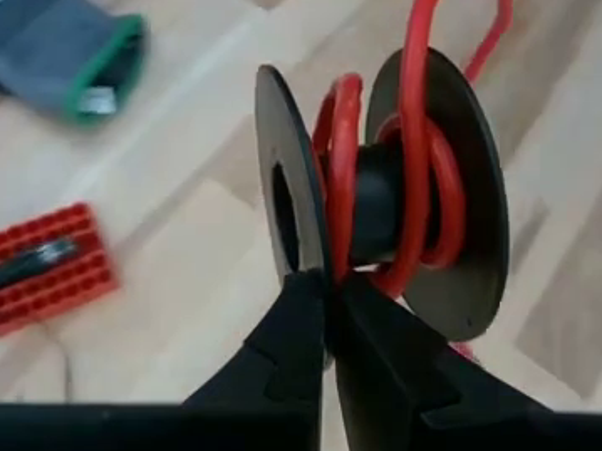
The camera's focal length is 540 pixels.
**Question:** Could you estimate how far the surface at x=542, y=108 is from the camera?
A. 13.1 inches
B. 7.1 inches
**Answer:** A

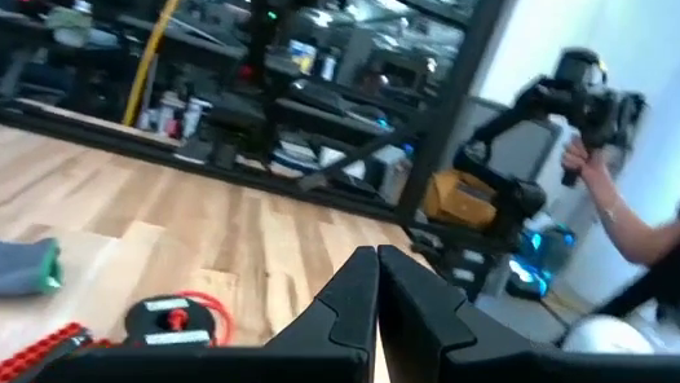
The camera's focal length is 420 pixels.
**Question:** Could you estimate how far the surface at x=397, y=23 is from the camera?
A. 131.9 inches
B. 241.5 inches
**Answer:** A

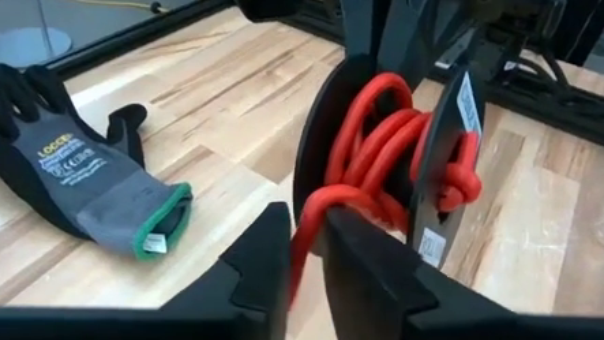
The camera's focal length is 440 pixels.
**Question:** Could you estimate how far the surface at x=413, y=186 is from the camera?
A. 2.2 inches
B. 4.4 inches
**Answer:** B

